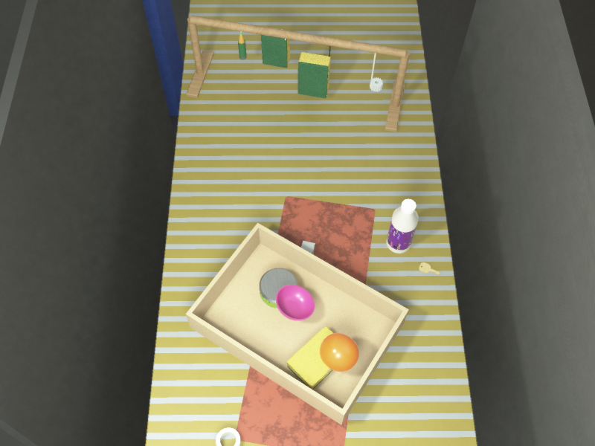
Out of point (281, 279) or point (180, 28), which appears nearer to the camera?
point (281, 279)

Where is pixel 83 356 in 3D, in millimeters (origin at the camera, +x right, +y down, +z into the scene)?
(-463, 289, 1500)

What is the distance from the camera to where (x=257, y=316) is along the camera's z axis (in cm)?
149.9

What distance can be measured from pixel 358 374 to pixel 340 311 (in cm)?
14.3

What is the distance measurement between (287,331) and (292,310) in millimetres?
52

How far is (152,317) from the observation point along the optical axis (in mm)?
2240

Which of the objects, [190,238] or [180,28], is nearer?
[190,238]

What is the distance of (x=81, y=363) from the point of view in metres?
1.484

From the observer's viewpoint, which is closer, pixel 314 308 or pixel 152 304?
pixel 314 308

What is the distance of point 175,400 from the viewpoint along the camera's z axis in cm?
141.0

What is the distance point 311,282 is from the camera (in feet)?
5.054

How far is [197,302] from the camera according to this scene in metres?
1.436

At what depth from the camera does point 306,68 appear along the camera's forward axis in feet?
5.553

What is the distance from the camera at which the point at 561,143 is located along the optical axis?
4.787 feet

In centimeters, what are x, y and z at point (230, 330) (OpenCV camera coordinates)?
(-14.4, 23.0, 148.3)

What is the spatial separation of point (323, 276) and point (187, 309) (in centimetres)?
30.7

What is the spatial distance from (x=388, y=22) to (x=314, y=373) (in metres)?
1.055

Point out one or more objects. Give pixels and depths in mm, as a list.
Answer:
- bottle [402,227]: 1485 mm
- can [274,284]: 1500 mm
